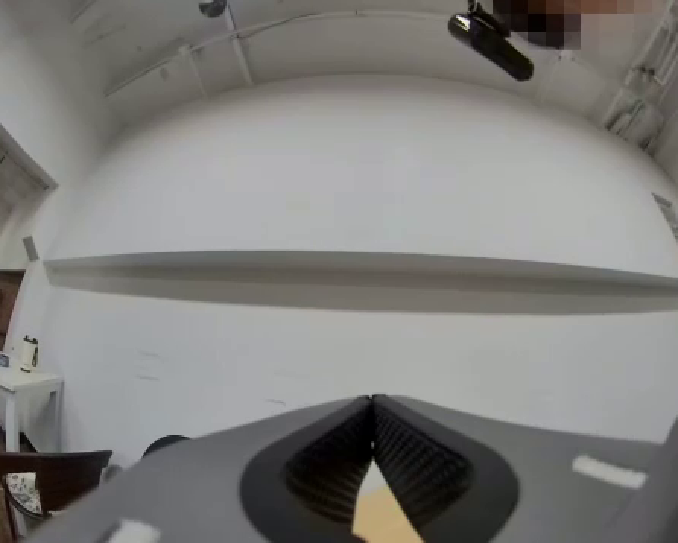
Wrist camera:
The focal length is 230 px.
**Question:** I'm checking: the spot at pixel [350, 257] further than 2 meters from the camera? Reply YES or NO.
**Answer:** NO

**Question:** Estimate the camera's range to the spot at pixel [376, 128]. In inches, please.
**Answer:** 41.5 inches

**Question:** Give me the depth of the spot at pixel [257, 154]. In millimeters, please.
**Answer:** 1054 millimeters

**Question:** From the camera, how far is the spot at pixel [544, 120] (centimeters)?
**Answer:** 107.9 centimeters

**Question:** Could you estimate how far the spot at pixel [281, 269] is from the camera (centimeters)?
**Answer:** 91.2 centimeters

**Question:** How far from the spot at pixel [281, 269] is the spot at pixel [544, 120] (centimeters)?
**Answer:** 196.4 centimeters

